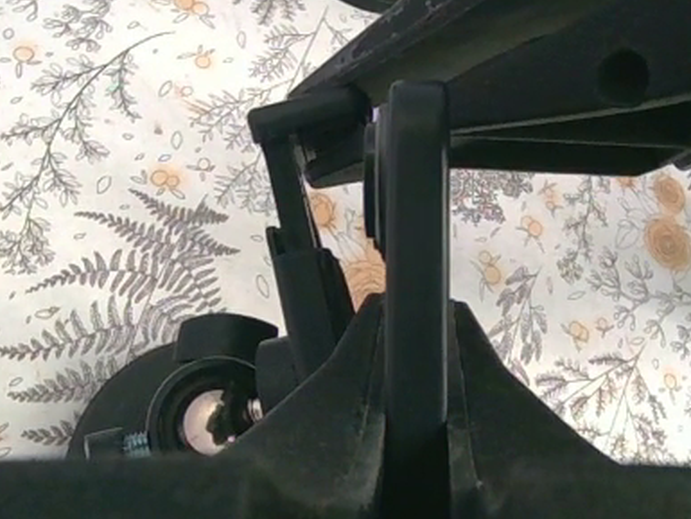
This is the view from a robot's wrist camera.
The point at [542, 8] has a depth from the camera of 0.133 m.
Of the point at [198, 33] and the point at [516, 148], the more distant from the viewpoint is the point at [198, 33].
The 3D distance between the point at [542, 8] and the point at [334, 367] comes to 0.075 m.
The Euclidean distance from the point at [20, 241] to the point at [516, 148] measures 0.276 m.
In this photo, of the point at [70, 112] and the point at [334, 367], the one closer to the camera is the point at [334, 367].
